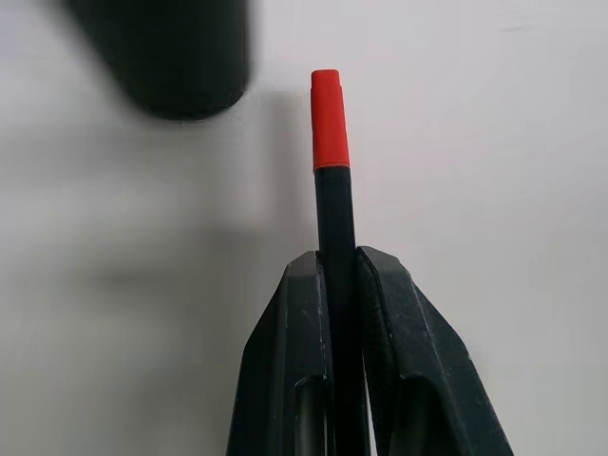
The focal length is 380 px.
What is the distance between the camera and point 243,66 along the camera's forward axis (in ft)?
0.475

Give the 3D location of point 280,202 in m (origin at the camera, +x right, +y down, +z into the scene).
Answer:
(-0.009, -0.010, 0.135)

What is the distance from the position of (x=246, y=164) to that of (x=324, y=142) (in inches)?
1.83

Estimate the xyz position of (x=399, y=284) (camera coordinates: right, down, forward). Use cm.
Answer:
(1.9, 1.1, 7.4)

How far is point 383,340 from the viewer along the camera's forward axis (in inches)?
2.54

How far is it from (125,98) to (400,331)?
14.3 centimetres

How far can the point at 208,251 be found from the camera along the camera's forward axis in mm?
126

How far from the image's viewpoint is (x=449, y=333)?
0.217 feet

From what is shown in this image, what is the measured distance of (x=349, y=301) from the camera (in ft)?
0.286

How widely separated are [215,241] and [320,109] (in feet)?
0.182

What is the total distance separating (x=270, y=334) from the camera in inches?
2.66

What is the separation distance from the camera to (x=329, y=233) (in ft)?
0.311

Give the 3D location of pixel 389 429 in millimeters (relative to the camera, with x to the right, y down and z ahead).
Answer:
(15, 35, 64)

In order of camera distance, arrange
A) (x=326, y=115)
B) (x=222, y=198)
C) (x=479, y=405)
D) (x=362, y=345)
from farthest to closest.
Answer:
(x=222, y=198) → (x=326, y=115) → (x=362, y=345) → (x=479, y=405)

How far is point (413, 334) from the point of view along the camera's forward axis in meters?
0.064

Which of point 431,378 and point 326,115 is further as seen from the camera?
point 326,115

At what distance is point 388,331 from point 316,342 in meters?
0.013

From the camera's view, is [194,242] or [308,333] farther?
[194,242]

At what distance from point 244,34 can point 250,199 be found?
0.197 feet

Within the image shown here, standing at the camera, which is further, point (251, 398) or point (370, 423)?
point (370, 423)

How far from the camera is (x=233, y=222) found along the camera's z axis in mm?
131

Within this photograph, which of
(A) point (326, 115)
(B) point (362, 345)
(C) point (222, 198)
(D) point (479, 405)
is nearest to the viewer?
(D) point (479, 405)
